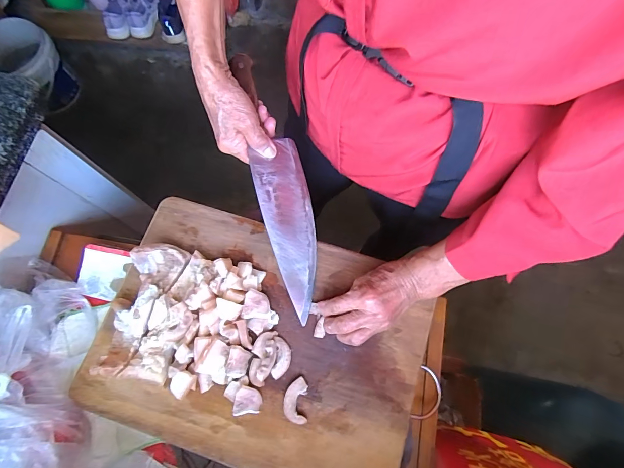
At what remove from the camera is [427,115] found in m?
0.293

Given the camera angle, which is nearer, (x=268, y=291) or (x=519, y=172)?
(x=519, y=172)

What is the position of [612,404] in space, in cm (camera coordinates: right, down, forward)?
(55.4, 31.5, 62.1)

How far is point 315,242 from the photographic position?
17.59 inches

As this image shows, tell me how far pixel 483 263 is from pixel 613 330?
1.200m

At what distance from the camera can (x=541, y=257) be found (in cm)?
29.5

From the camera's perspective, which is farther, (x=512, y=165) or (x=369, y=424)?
(x=369, y=424)

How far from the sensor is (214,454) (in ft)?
1.248

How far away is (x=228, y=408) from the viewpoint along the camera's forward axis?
0.402 meters

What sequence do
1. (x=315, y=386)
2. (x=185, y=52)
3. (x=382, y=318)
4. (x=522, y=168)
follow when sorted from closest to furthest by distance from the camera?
(x=522, y=168), (x=382, y=318), (x=315, y=386), (x=185, y=52)

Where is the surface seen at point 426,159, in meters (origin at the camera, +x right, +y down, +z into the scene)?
(0.111, -0.071, 0.324)

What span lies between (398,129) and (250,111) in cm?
17.7

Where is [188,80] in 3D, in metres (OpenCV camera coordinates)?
(-0.473, -0.588, 1.288)

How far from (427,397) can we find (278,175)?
0.340 meters

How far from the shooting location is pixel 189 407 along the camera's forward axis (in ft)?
1.320

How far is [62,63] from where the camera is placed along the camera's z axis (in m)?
1.265

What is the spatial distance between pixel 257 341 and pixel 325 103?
0.284 metres

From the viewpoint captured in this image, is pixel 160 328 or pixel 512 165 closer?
pixel 512 165

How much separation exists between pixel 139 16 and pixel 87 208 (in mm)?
1088

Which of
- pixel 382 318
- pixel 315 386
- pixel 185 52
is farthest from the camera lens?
pixel 185 52

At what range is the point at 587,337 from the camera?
3.641ft

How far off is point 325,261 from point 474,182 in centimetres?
20.2

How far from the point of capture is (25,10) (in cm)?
125.1
